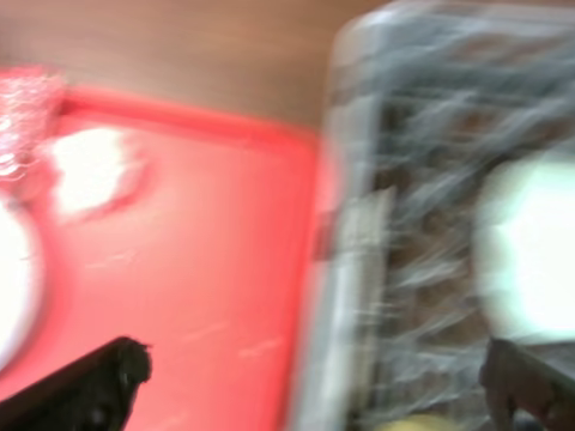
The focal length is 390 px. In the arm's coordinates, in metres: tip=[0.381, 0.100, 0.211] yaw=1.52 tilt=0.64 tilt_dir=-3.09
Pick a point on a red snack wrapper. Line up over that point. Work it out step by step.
Red snack wrapper: at (7, 101)
Where the gripper would land: (328, 322)
Gap right in the image ≈ -0.291 m
Gap up in the image ≈ 0.182 m
Image right, in the arm's axes = (cos(yaw), sin(yaw)) = (cos(1.52), sin(1.52)) = (0.051, 0.999)
Image up, in the arm's axes = (-sin(yaw), cos(yaw)) = (-0.999, 0.051)
Move = gap right * image right + gap up * image up = -0.291 * (0.051, 0.999) + 0.182 * (-0.999, 0.051) = (-0.197, -0.281) m
New position = tip + move = (0.381, 0.100) + (-0.197, -0.281) = (0.184, -0.181) m
Distance to move = sqrt((-0.197)^2 + (-0.281)^2) = 0.343 m
Lined up before moving (within 0.02 m)? 0.343 >= 0.02, so no
